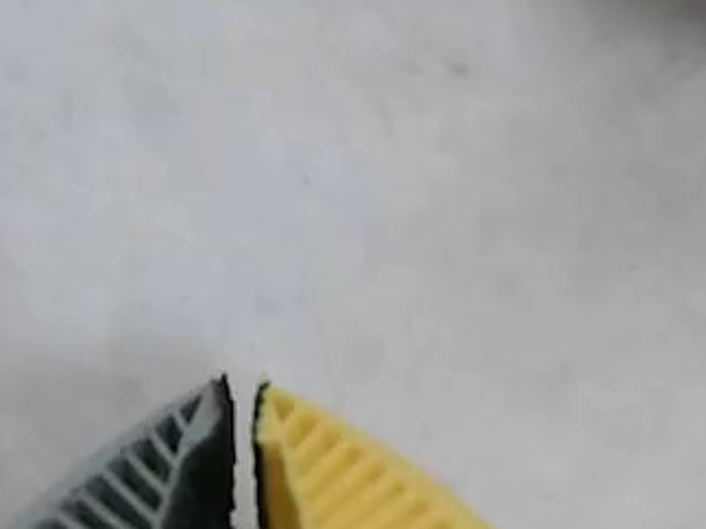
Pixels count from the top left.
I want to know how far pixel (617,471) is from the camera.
Its depth is about 171 millimetres.
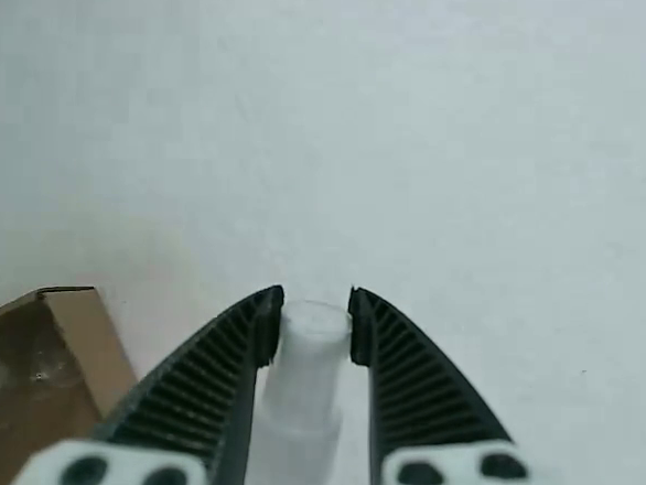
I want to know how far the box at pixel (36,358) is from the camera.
Its depth is about 288 millimetres.
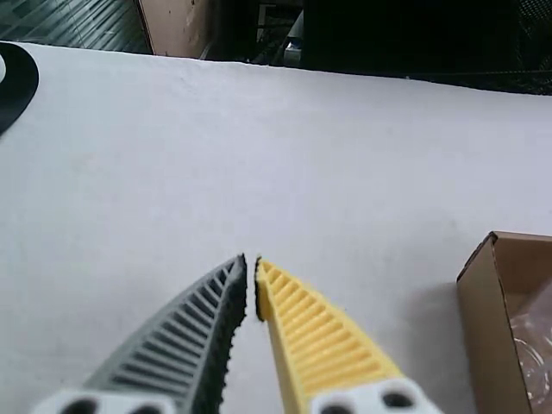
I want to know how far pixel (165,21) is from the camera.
Its depth is about 1031 millimetres.
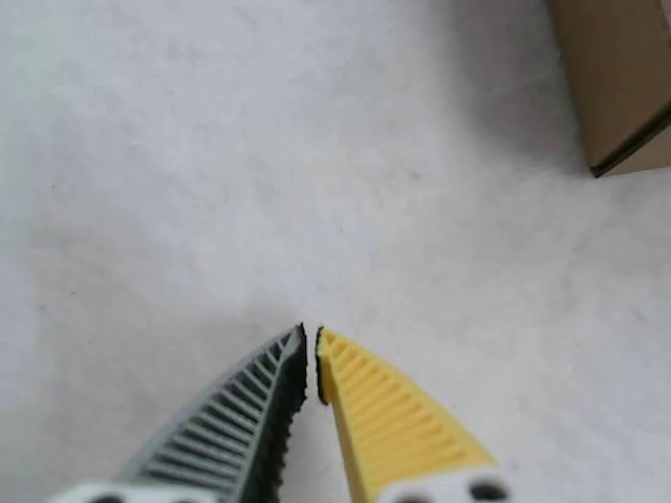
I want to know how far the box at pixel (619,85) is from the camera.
Its depth is about 142 millimetres.
